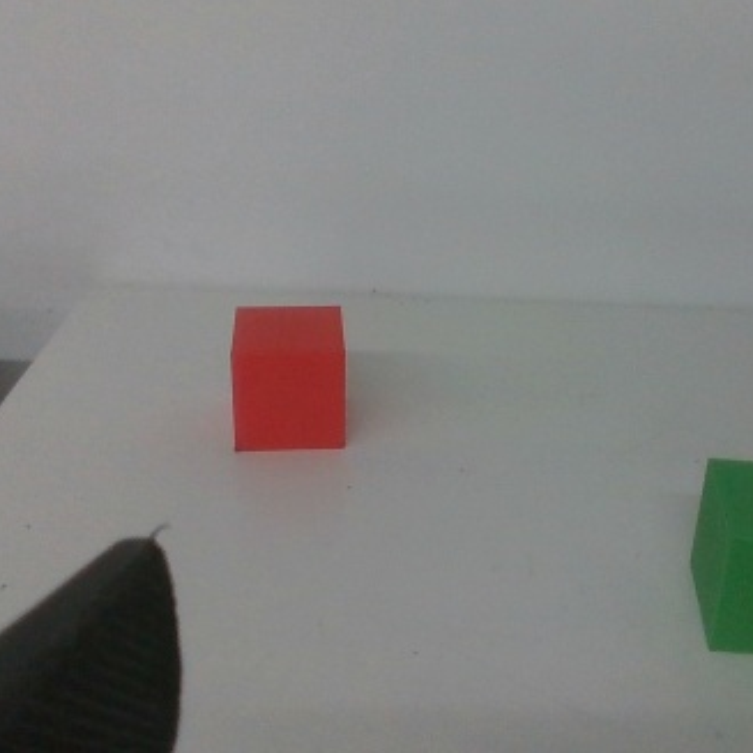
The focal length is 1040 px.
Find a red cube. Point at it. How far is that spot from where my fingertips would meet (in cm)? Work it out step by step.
Where the fingertips would meet: pixel (492, 610), depth ≈ 11.9 cm
Red cube: pixel (286, 337), depth ≈ 48.4 cm
Ahead = object depth - fingertip depth = 48.4 - 11.9 = 36.5 cm
Right of the fingertips ≈ -8.3 cm
Down from the fingertips ≈ -3.2 cm
Total distance = sqrt(ahead^2 + right^2 + down^2) = sqrt(36.5^2 + (-8.3)^2 + (-3.2)^2) = 37.6 cm
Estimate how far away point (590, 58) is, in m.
0.60
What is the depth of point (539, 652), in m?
0.38
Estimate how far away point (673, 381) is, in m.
0.57
